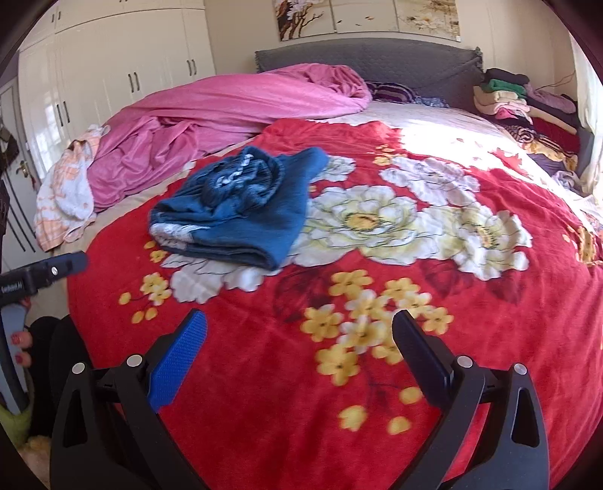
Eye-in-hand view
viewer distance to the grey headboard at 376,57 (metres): 1.386
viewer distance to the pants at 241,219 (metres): 0.269
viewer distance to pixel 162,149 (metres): 0.523
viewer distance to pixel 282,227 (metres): 0.222
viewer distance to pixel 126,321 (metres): 0.177
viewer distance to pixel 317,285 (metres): 0.181
